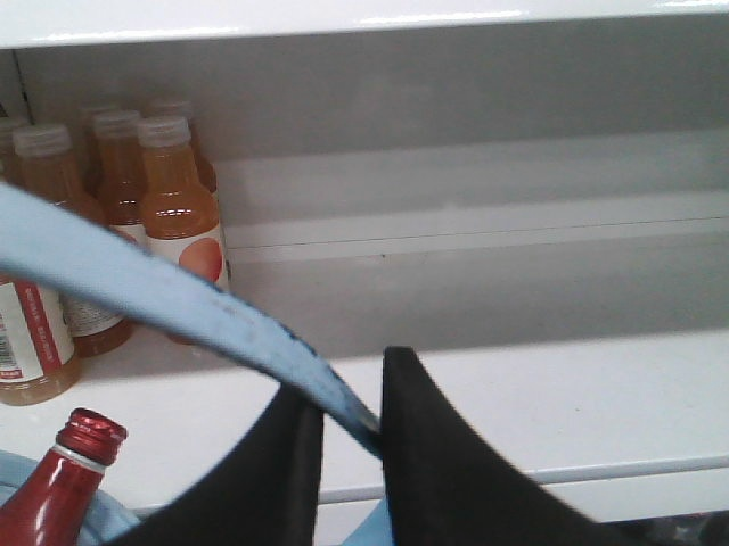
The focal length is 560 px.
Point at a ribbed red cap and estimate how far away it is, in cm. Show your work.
Location: (89, 432)
Edge pixels: (67, 422), (118, 448)
Apparent span = √((118 − 67)² + (448 − 422)²) = 57 px
Physical span ≈ 2.7 cm
Distance = focal length × physical span / apparent span = 560 × 2.7 / 57 = 26.5 cm
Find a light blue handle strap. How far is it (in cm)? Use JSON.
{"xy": [51, 247], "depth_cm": 7.0}
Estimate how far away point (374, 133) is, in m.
0.60
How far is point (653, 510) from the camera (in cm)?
35.7
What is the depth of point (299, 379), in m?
0.09
